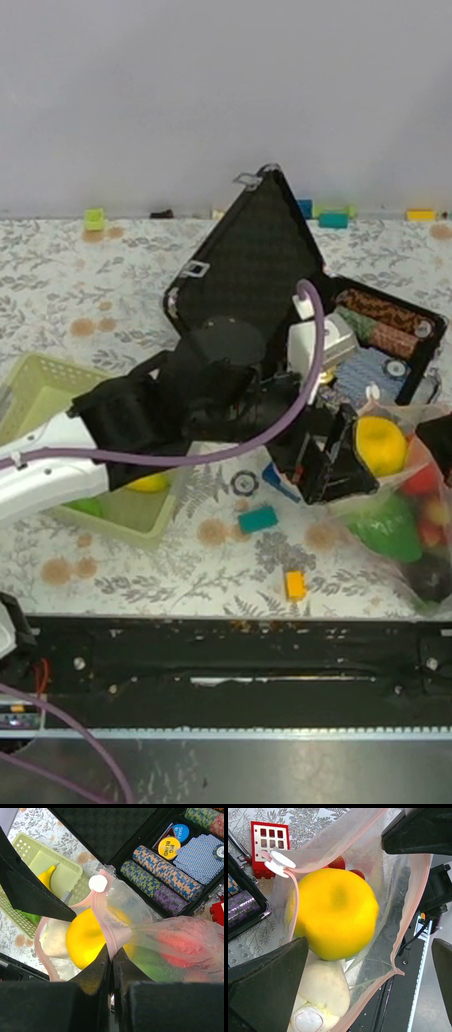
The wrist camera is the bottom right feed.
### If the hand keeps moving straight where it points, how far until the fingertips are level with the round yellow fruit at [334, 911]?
1.6 centimeters

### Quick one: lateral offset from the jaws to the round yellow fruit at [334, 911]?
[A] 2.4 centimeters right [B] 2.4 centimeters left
B

